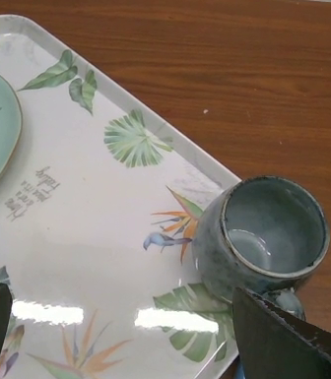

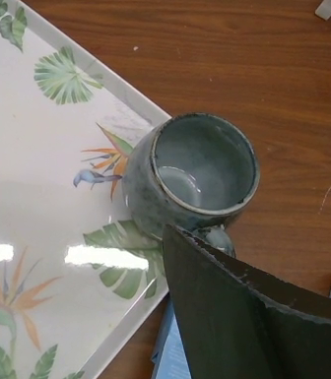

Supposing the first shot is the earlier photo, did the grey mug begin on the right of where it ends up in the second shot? Yes
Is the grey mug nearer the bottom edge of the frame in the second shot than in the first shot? No
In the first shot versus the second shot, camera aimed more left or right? Left
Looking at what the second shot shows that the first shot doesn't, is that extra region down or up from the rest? Down
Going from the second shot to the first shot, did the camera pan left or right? Left
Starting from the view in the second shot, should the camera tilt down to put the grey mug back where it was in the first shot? No
